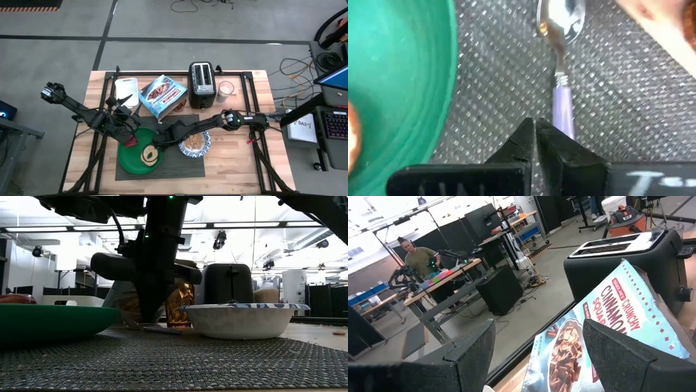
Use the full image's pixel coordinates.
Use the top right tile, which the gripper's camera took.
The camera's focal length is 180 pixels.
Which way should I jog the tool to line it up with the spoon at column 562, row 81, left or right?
right
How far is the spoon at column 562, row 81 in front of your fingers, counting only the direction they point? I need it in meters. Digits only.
0.036
